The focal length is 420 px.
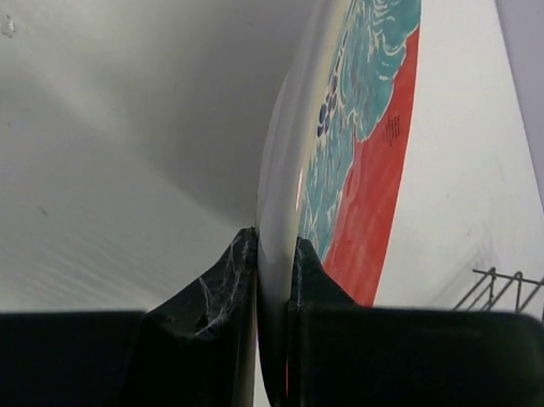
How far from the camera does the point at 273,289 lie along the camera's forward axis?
0.339 ft

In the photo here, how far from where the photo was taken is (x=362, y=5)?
0.188 m

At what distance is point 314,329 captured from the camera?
3.4 cm

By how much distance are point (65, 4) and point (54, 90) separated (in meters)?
0.032

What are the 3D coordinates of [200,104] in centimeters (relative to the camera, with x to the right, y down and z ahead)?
(-3.4, -4.7, 20.2)

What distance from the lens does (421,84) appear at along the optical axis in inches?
12.26

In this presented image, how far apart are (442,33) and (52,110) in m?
0.277

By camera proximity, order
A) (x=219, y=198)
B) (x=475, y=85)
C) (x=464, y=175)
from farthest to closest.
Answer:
(x=464, y=175)
(x=475, y=85)
(x=219, y=198)

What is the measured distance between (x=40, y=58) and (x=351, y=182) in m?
0.148

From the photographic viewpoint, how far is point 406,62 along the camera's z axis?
23.0 cm

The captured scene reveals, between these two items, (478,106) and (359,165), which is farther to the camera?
(478,106)

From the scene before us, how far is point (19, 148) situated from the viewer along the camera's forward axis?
16.1 cm

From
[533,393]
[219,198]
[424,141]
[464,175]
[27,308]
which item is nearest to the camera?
[533,393]

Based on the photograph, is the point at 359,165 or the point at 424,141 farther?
the point at 424,141

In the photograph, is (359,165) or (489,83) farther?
(489,83)

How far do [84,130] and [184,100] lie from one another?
1.81 inches

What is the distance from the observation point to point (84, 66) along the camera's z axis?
0.166 meters

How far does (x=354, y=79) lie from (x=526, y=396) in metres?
0.186

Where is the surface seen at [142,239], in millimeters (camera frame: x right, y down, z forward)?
(-61, 17, 203)

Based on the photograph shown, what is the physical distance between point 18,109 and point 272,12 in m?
0.125

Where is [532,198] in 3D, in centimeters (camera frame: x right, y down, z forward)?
(35.5, -0.6, 55.1)

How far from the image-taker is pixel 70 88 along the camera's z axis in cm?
16.5

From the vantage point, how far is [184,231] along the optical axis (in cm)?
21.6
